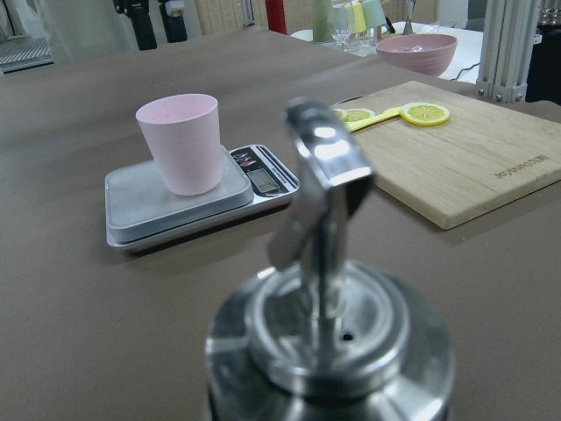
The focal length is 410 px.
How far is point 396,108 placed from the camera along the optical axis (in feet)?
1.885

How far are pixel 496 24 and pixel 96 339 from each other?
612mm

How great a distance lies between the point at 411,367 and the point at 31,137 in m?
0.836

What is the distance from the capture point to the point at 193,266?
1.231 feet

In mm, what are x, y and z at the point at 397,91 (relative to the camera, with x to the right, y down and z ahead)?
(186, -189, 651)

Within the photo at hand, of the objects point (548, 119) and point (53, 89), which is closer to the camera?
point (548, 119)

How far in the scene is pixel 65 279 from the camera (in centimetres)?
38.4

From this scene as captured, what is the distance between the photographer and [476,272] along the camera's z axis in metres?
0.321

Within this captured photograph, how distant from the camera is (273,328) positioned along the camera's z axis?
0.131 metres

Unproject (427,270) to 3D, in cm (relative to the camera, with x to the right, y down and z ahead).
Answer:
(11.9, 5.0, 33.0)

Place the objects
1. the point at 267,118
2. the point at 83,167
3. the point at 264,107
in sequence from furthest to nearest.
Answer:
the point at 264,107 → the point at 267,118 → the point at 83,167

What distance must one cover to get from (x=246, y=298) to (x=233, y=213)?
259mm

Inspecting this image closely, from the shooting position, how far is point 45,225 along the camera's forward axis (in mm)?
475

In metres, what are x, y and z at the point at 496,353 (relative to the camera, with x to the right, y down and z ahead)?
(0.138, 0.093, 0.259)

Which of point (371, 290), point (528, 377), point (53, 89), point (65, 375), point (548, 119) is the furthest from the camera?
point (53, 89)

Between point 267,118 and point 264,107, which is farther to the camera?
point 264,107

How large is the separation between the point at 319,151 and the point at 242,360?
7.3 centimetres

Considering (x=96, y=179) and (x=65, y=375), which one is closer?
(x=65, y=375)

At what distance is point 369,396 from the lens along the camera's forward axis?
4.69 inches

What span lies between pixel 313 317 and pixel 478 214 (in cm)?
30.2

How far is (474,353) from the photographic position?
261mm

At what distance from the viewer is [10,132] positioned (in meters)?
0.808

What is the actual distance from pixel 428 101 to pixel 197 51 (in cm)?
88.0
